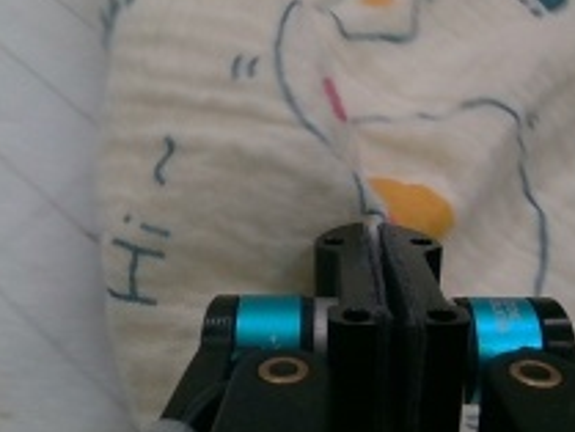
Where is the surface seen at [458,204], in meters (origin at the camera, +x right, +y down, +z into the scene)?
(0.035, -0.002, 0.121)

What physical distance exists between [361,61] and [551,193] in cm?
5.7

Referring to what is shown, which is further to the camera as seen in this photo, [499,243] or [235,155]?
[499,243]

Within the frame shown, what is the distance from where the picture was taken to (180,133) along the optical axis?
0.10 m

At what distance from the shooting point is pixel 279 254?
0.10 metres

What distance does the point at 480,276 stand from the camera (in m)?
0.12

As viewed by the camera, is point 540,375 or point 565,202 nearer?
point 540,375

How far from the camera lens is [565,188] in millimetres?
145

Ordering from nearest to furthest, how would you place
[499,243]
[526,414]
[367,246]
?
[526,414]
[367,246]
[499,243]

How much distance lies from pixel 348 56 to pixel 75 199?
0.07 m

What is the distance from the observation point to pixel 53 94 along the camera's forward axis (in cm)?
13.9

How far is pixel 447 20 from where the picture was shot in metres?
0.17

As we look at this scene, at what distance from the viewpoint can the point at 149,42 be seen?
103 millimetres

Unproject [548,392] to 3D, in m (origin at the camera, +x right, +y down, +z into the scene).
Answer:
(0.029, 0.020, 0.064)

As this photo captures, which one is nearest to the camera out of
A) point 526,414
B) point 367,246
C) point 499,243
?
point 526,414

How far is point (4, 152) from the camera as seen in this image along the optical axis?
131mm

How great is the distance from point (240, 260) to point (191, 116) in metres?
0.03

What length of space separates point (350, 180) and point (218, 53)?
0.03 metres

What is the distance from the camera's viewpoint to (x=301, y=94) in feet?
0.35

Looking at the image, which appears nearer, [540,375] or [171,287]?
[540,375]

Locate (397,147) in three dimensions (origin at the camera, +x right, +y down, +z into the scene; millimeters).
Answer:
(24, -15, 130)

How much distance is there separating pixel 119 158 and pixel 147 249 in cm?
1.6
